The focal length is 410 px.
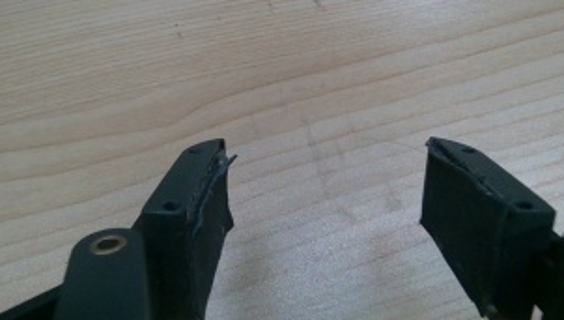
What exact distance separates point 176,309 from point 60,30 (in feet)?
0.527

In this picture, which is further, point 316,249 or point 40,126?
point 40,126

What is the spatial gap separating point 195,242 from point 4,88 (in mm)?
146

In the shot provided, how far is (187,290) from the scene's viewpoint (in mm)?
74

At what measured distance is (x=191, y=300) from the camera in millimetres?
75

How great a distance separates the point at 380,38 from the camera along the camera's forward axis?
0.171 m

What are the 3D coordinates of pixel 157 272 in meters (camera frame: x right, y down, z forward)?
(-0.022, 0.020, 0.073)

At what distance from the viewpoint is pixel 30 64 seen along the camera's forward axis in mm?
175

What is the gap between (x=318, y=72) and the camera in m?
0.165

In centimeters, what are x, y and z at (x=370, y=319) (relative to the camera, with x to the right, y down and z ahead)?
(2.7, 4.8, 12.3)

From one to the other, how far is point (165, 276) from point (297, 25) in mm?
134

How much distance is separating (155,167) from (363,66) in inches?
3.58

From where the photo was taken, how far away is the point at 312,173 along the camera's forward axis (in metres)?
0.145

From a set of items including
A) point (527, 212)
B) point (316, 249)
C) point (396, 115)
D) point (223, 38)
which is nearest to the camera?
point (527, 212)

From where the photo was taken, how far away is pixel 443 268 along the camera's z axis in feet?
0.420

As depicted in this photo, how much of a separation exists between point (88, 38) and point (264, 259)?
0.420 feet

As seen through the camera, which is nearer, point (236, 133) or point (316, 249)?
point (316, 249)

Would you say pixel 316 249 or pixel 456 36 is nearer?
pixel 316 249

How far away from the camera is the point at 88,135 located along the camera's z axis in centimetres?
15.8

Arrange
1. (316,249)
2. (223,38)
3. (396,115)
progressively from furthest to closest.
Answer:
(223,38) → (396,115) → (316,249)

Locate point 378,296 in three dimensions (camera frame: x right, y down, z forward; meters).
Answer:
(0.030, 0.042, 0.126)

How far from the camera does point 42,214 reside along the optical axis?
0.473 feet
